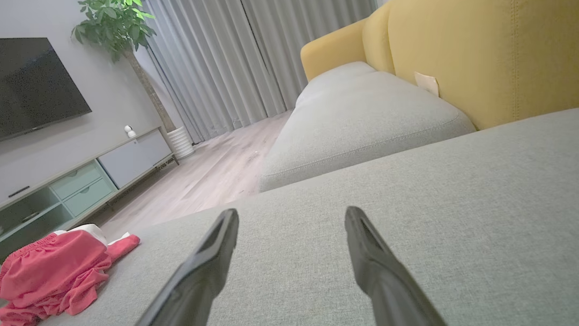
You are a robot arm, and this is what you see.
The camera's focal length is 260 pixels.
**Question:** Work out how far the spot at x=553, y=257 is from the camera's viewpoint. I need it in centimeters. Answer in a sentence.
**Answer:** Its depth is about 18.2 cm.

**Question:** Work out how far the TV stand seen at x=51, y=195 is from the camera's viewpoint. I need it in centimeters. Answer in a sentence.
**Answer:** Its depth is about 185.6 cm.

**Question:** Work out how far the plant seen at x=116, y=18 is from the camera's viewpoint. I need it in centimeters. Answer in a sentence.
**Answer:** Its depth is about 295.6 cm.

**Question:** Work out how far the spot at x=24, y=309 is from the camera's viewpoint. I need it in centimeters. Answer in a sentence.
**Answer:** Its depth is about 35.2 cm.

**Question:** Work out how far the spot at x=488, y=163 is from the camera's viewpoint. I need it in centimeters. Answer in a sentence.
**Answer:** Its depth is about 32.0 cm.

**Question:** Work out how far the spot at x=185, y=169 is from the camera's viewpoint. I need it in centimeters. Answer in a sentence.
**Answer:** Its depth is about 285.6 cm.

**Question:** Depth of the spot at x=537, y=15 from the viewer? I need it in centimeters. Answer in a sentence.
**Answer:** It's about 45.1 cm away.

